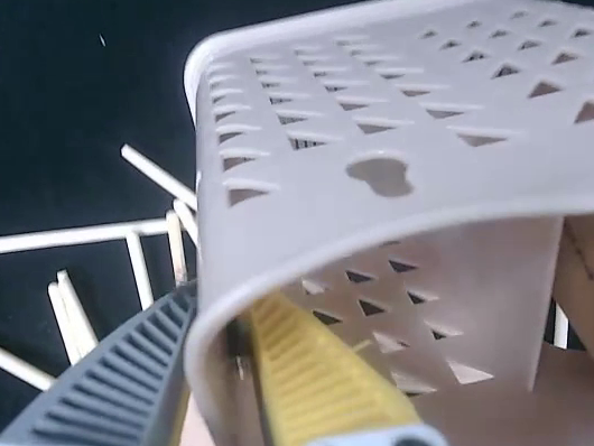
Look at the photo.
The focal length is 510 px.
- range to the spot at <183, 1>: 21.9 cm
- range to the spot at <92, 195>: 22.7 cm
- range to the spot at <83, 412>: 8.3 cm
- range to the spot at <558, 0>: 23.0 cm
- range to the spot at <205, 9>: 22.1 cm
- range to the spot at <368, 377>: 9.4 cm
